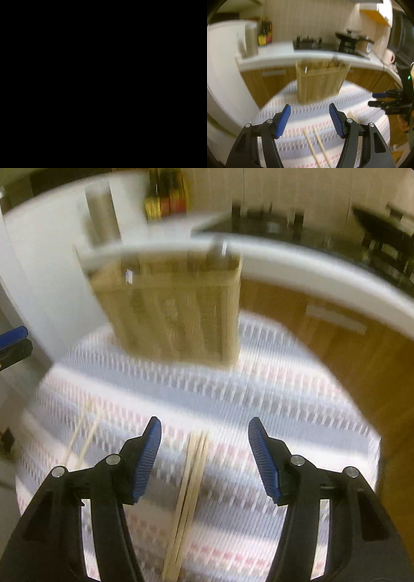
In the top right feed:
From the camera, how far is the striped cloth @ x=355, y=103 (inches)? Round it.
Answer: 12 inches
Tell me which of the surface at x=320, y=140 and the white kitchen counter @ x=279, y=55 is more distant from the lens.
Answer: the white kitchen counter @ x=279, y=55
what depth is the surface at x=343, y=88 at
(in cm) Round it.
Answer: 37 centimetres
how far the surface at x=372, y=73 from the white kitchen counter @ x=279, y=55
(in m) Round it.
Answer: 0.80 metres
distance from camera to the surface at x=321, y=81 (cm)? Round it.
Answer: 23 centimetres
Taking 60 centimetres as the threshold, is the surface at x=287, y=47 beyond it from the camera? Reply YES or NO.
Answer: NO
